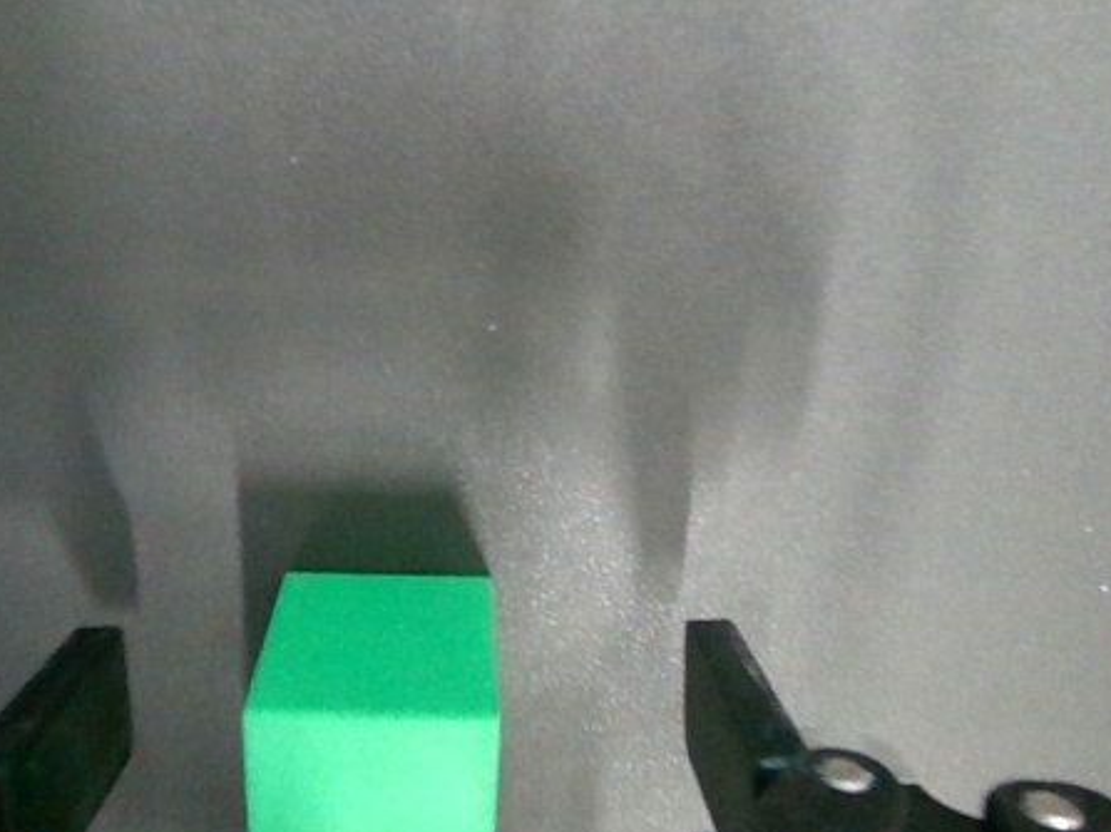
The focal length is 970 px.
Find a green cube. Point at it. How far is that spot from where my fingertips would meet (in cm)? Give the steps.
Where the fingertips would meet: pixel (409, 687), depth ≈ 16.4 cm
Green cube: pixel (376, 736), depth ≈ 12.4 cm
Forward = object depth − fingertip depth = 12.4 − 16.4 = -4.0 cm
Right of the fingertips ≈ -0.2 cm
Down from the fingertips ≈ -0.9 cm
Total distance = √(forward² + right² + down²) = √((-4.0)² + (-0.2)² + (-0.9)²) = 4.1 cm
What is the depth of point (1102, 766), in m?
0.173
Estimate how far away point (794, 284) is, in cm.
14.4
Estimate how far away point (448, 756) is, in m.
0.125
